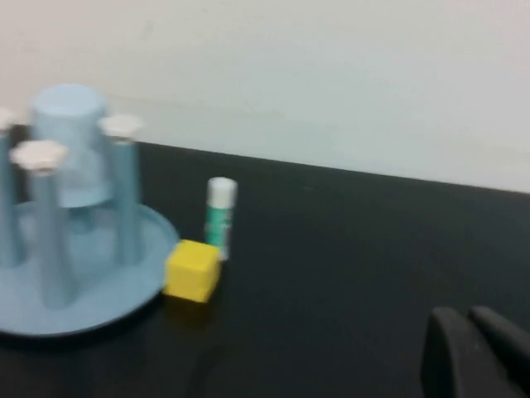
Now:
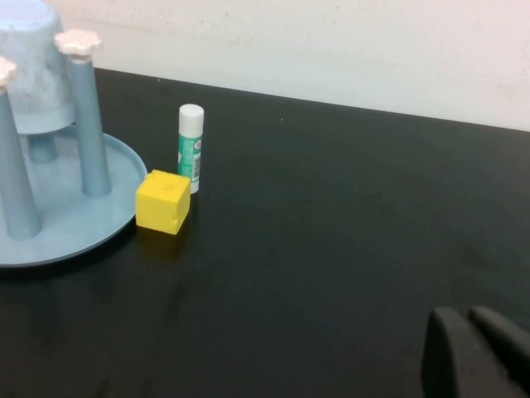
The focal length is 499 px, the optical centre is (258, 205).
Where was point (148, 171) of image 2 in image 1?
[178, 240]
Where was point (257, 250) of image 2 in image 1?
[283, 321]
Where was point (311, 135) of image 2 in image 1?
[336, 204]
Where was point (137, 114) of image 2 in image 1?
[170, 184]
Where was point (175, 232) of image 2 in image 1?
[203, 300]
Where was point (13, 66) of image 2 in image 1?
[62, 150]
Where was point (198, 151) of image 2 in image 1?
[227, 221]
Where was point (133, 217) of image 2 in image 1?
[163, 286]
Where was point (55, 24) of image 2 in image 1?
[101, 110]
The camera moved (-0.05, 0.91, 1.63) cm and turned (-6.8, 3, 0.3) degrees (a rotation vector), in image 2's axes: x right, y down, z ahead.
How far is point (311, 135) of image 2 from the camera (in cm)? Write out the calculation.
Same point in image 1: (336, 204)
Lens distortion: small
Without the rotation = (336, 204) rotated by (6.8, -3, -0.3) degrees = (310, 144)
Parallax in y = 144 - 135 = 9 px, too small to triangulate
Depth by eye: about 56.6 cm
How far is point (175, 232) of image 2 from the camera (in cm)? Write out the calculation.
Same point in image 1: (203, 300)
Lens distortion: small
Without the rotation = (203, 300) rotated by (6.8, -3, -0.3) degrees = (178, 241)
Parallax in y = 241 - 232 = 9 px, too small to triangulate
Depth by eye: about 41.0 cm
